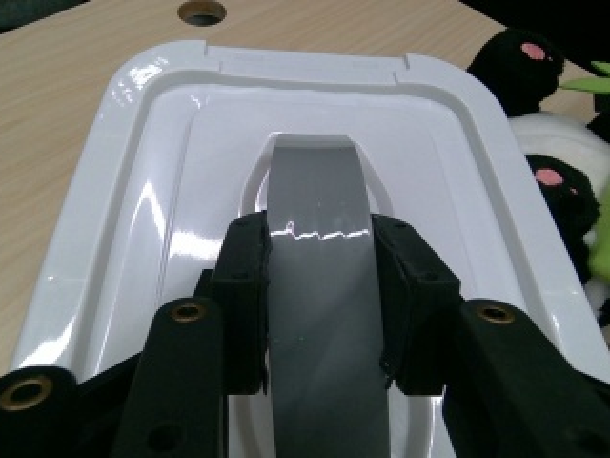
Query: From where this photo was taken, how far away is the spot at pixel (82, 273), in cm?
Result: around 11.4 cm
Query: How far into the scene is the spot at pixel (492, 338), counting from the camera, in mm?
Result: around 65 mm
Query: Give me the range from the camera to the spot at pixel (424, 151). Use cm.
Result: around 17.8 cm
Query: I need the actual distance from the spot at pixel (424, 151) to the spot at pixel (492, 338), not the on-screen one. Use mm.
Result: around 125 mm
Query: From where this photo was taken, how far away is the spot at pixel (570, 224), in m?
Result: around 0.187 m
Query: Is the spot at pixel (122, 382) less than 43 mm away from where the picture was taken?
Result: no
